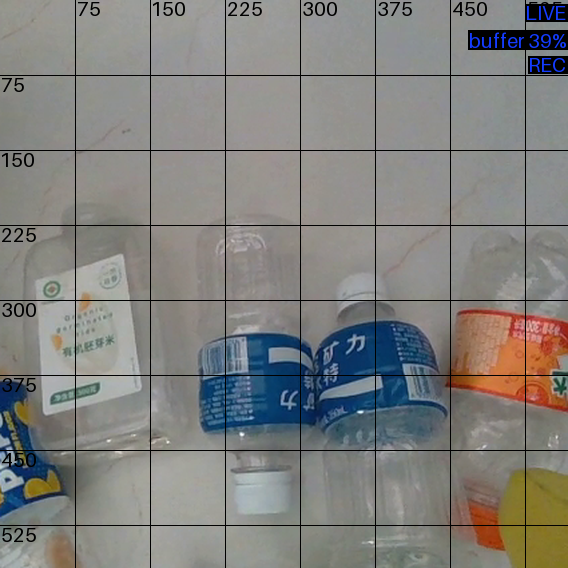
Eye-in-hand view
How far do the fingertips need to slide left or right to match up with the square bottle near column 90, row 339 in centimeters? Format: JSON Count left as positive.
{"left_cm": 8.7}

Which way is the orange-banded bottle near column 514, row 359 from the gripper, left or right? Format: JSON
{"value": "right"}

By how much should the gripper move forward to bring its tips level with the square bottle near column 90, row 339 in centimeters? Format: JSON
{"value_cm": 19.3}

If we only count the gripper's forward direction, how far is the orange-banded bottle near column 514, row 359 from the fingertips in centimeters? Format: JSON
{"value_cm": 14.2}

